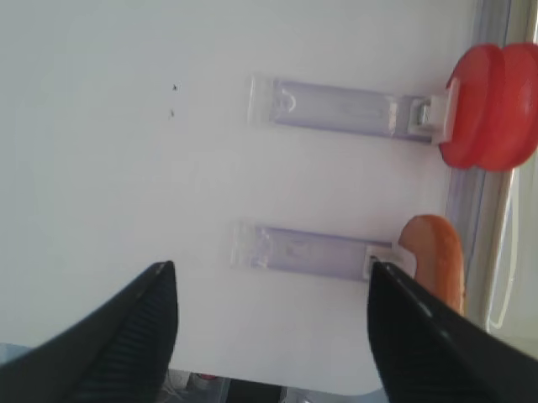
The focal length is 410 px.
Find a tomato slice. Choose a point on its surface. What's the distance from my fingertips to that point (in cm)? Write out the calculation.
Where the fingertips would meet: pixel (273, 277), depth ≈ 12.1 cm
Tomato slice: pixel (479, 70), depth ≈ 25.8 cm
Forward = object depth − fingertip depth = 25.8 − 12.1 = 13.7 cm
Right of the fingertips ≈ 12.9 cm
Down from the fingertips ≈ -9.7 cm
Total distance = √(forward² + right² + down²) = √(13.7² + 12.9² + (-9.7)²) = 21.2 cm
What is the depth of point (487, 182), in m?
0.326
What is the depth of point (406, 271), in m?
0.286
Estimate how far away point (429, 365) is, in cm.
7.8
